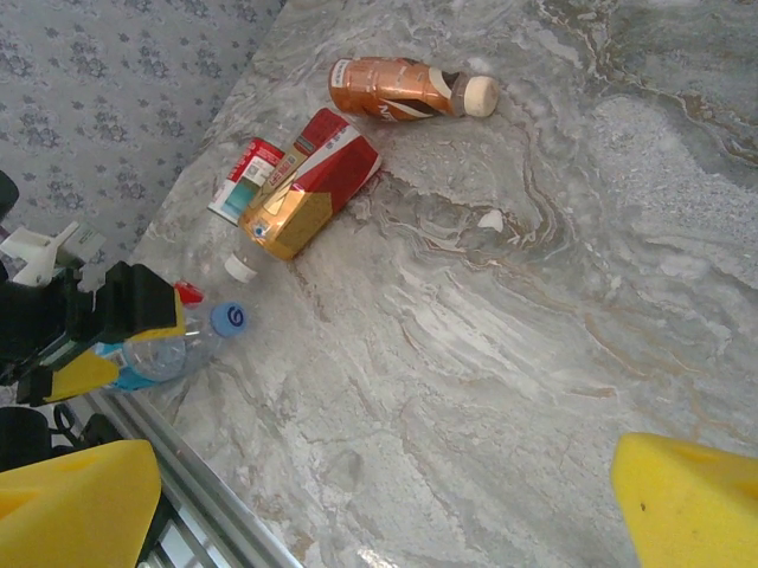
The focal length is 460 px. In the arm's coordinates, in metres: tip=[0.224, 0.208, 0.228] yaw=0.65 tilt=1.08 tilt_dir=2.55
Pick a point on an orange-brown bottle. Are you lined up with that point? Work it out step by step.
Orange-brown bottle: at (392, 85)
Going straight down, the gripper lands at: (592, 521)
Error right in the image ~ -0.074 m
Error up in the image ~ 0.352 m
Image right, in the arm's axes = (cos(yaw), sin(yaw)) = (cos(0.65), sin(0.65)) = (0.796, 0.605)
Image up, in the arm's axes = (-sin(yaw), cos(yaw)) = (-0.605, 0.796)
Move = error right * image right + error up * image up = -0.074 * (0.796, 0.605) + 0.352 * (-0.605, 0.796) = (-0.272, 0.235) m
Goal = tip + move = (0.224, 0.208) + (-0.272, 0.235) = (-0.048, 0.443) m
Length of the move = sqrt((-0.272)**2 + 0.235**2) = 0.359 m
Lined up (within 0.02 m)? 0.359 >= 0.02, so no
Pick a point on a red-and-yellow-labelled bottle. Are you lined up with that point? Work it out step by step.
Red-and-yellow-labelled bottle: at (310, 188)
Going straight down, the gripper lands at: (592, 521)
Error right in the image ~ -0.162 m
Error up in the image ~ 0.271 m
Image right, in the arm's axes = (cos(yaw), sin(yaw)) = (cos(0.65), sin(0.65)) = (0.796, 0.605)
Image up, in the arm's axes = (-sin(yaw), cos(yaw)) = (-0.605, 0.796)
Move = error right * image right + error up * image up = -0.162 * (0.796, 0.605) + 0.271 * (-0.605, 0.796) = (-0.293, 0.118) m
Goal = tip + move = (0.224, 0.208) + (-0.293, 0.118) = (-0.069, 0.326) m
Length of the move = sqrt((-0.293)**2 + 0.118**2) = 0.316 m
Lined up (within 0.02 m)? 0.316 >= 0.02, so no
